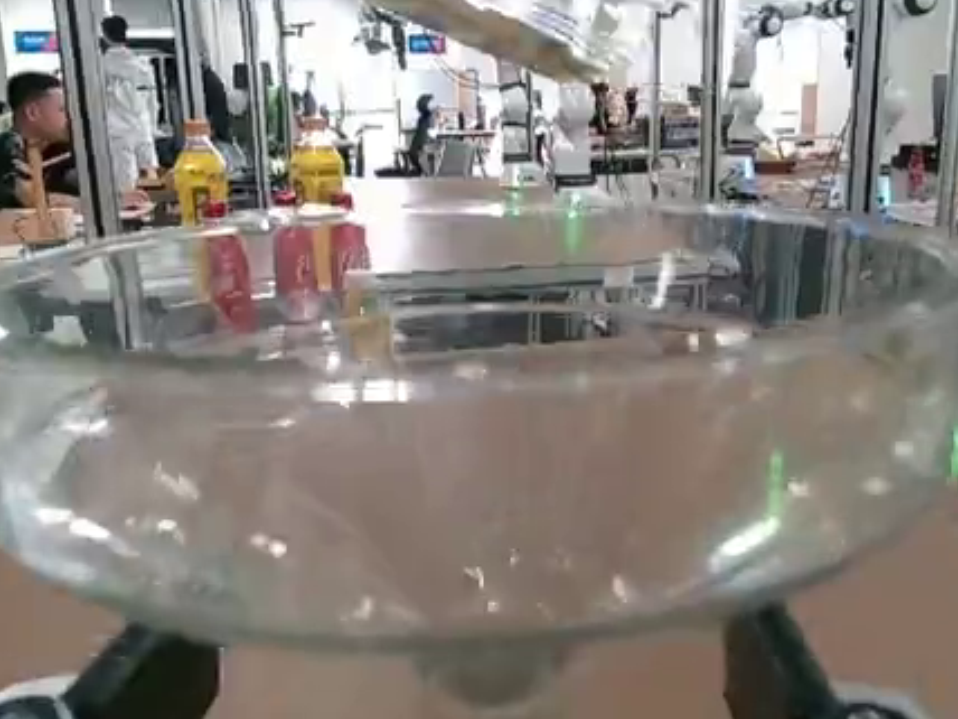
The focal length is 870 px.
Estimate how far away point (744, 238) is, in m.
0.20
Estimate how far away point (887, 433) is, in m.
0.10
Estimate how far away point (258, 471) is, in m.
0.09
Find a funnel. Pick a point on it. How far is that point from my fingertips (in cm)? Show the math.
Where the fingertips would meet: pixel (477, 592), depth ≈ 15.6 cm
Funnel: pixel (502, 444), depth ≈ 8.5 cm
Forward = object depth - fingertip depth = 8.5 - 15.6 = -7.1 cm
Right of the fingertips ≈ 0.6 cm
Down from the fingertips ≈ -3.8 cm
Distance = √(forward² + right² + down²) = √((-7.1)² + 0.6² + (-3.8)²) = 8.1 cm
